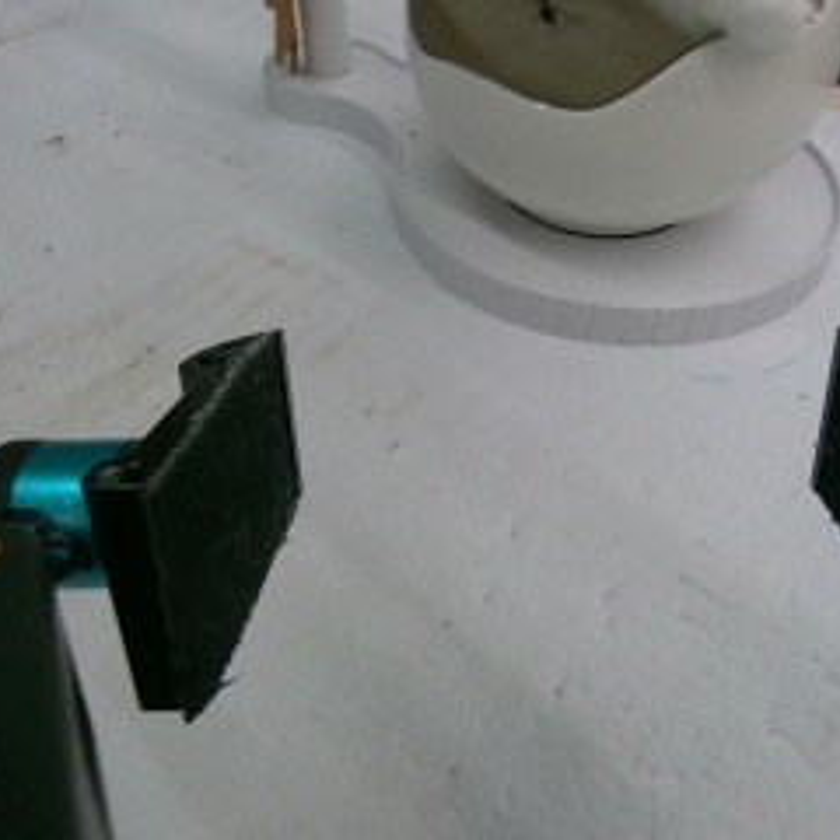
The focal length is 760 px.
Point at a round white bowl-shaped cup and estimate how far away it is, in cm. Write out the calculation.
Position in the image: (624, 166)
Endpoints: (437, 137), (822, 111)
Apparent size = √((822 − 437)² + (137 − 111)²) = 386 px
True size ≈ 11.4 cm
Distance = focal length × true size / apparent size = 760 × 11.4 / 386 = 22.4 cm
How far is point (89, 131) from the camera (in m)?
0.319
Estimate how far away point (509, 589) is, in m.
0.181
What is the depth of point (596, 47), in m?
0.197
